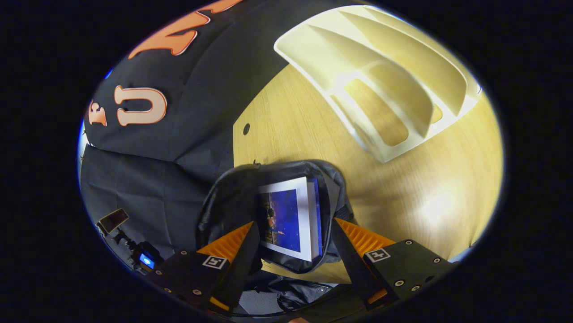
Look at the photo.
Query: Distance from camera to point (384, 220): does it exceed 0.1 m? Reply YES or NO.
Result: YES.
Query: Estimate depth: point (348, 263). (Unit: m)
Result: Roughly 0.079 m.
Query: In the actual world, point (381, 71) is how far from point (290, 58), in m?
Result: Estimated: 0.209 m.
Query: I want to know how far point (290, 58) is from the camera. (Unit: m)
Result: It's about 0.138 m away.
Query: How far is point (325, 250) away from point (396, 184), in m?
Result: I get 0.168 m.
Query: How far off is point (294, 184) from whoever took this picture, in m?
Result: Roughly 0.238 m.
